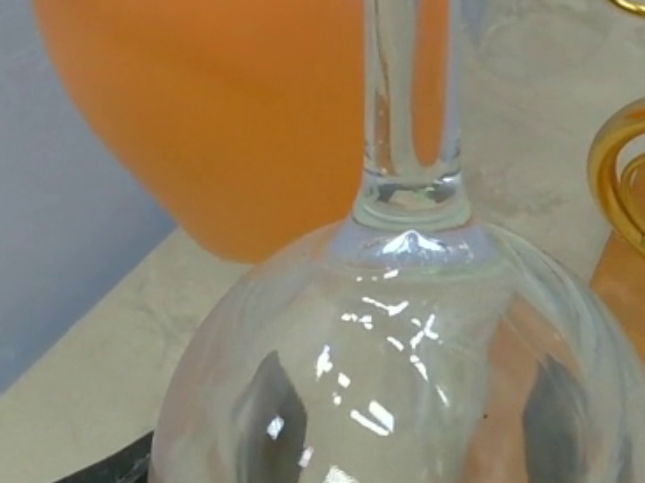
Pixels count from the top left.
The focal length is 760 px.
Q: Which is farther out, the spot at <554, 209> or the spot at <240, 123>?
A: the spot at <554, 209>
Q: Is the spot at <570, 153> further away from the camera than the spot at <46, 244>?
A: no
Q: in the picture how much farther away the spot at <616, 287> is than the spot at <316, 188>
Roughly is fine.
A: about 5 in
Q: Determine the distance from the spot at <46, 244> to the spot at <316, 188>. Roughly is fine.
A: about 13 in
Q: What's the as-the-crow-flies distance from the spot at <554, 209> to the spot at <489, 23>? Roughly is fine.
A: about 7 in
